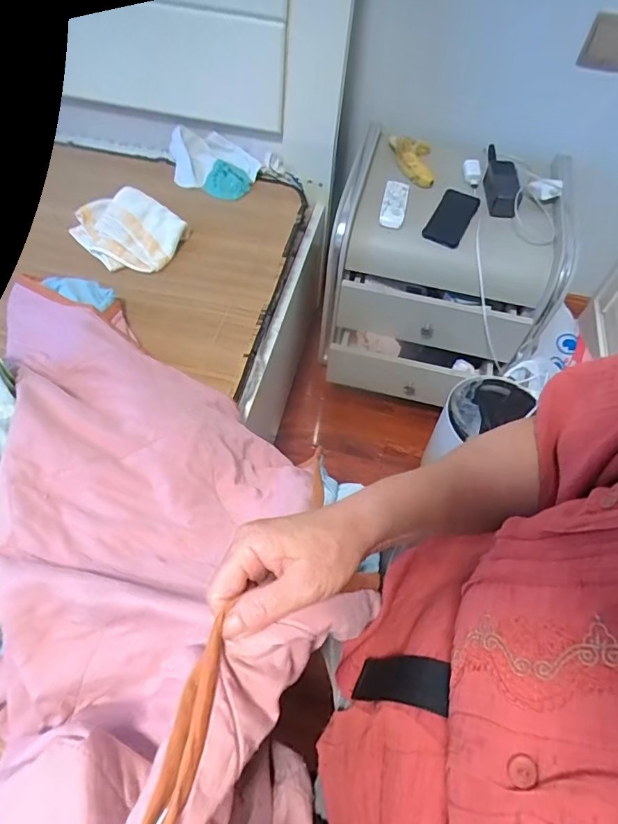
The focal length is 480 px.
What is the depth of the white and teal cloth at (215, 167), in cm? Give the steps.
Opposite edges: (169, 150), (256, 177)
Physical size: about 21.7 cm
Size in pixels = sqrt((256 - 169)^2 + (177 - 150)^2) = 91 px
Distance from the camera = focal length * physical size / size in pixels = 480 * 21.7 / 91 = 114.5 cm
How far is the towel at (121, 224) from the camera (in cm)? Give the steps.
Opposite edges: (85, 203), (168, 264)
Physical size: about 21.1 cm
Size in pixels = sqrt((168 - 85)^2 + (264 - 203)^2) = 103 px
Distance from the camera = focal length * physical size / size in pixels = 480 * 21.1 / 103 = 98.3 cm
